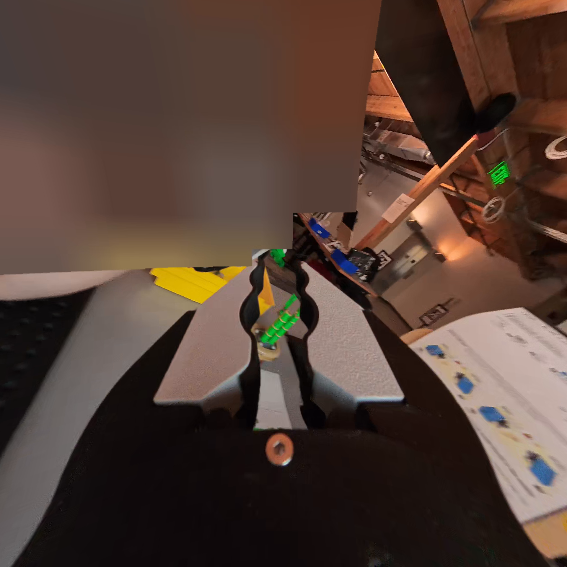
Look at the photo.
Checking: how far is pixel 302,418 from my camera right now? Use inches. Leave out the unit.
21.5
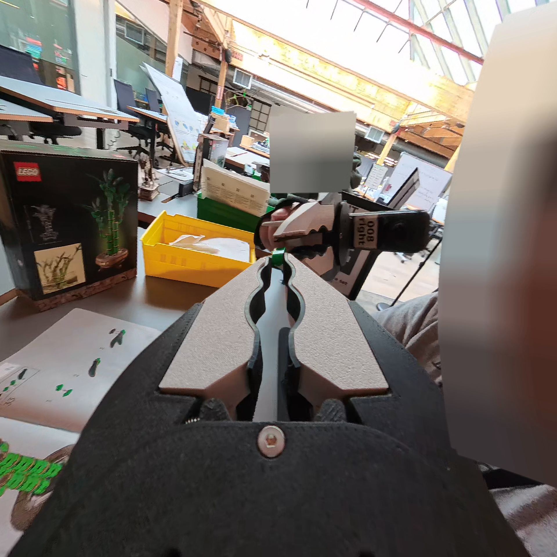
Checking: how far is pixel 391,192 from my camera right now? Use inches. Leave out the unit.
120.0
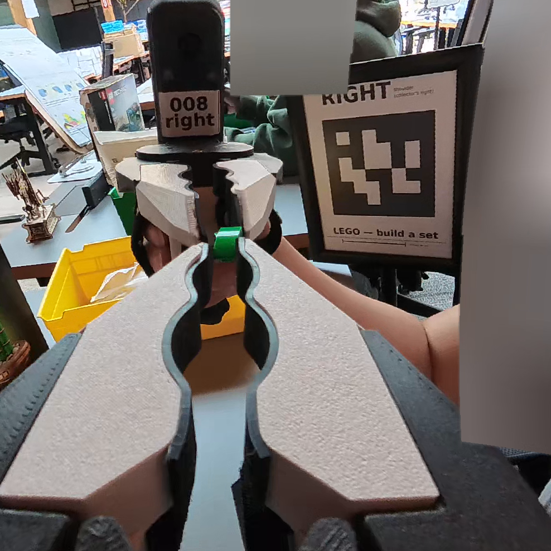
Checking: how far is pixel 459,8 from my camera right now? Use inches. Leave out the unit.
138.0
